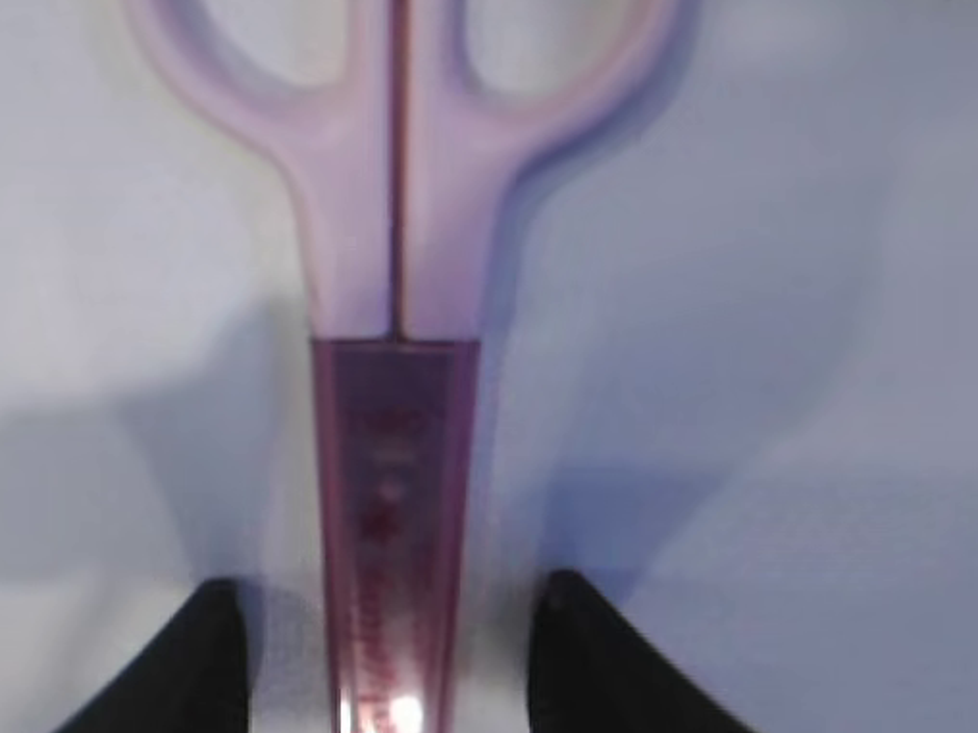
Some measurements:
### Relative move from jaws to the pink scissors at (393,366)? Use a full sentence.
In the end effector's own frame, reaching the pink scissors at (393,366) takes a move of 0.1 cm right, 3.5 cm up and 0.5 cm back.

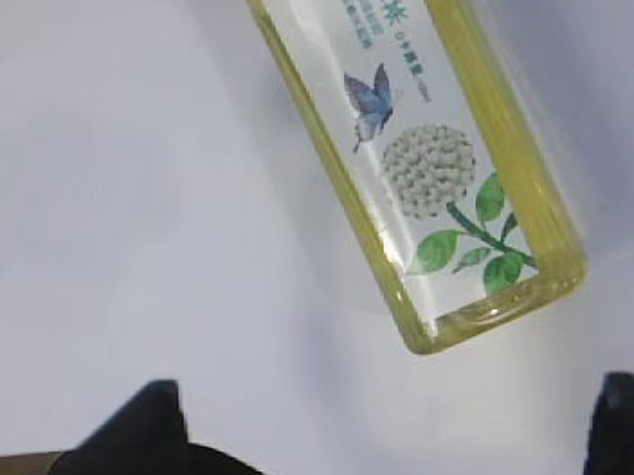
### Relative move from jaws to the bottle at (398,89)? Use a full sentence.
In the end effector's own frame, reaching the bottle at (398,89) takes a move of 0.7 cm right, 0.4 cm up and 13.8 cm forward.

